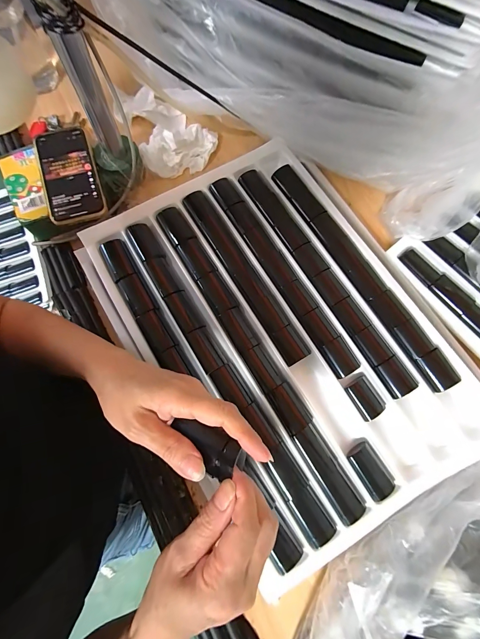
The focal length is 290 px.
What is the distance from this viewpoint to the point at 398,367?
369 millimetres

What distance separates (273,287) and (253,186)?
0.157 meters

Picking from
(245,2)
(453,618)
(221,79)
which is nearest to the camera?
(453,618)

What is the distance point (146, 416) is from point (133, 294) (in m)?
0.221

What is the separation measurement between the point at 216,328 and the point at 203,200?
0.624 feet

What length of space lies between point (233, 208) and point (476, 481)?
0.450 meters

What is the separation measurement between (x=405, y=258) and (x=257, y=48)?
0.344 metres

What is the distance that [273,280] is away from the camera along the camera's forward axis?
40.4cm

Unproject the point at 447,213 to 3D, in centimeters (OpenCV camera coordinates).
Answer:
(30.7, -15.6, 44.3)

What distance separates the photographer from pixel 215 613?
0.165m

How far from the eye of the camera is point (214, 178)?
43.5 centimetres

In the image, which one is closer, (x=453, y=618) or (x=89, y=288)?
(x=453, y=618)

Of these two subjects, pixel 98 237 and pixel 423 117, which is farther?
pixel 98 237

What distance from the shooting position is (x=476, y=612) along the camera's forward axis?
0.933 feet

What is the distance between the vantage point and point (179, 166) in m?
0.488

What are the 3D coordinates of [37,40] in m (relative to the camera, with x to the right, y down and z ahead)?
(-0.359, -0.495, 0.522)

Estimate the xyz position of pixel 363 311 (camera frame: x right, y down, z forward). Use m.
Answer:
(0.164, -0.010, 0.390)

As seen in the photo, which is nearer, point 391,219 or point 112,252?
point 112,252

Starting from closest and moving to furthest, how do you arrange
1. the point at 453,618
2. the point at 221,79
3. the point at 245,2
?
the point at 453,618 → the point at 245,2 → the point at 221,79

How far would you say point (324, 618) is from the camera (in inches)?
11.87

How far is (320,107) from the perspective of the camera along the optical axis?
0.368 meters

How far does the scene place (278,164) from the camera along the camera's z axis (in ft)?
1.506

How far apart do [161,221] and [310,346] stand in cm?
26.7
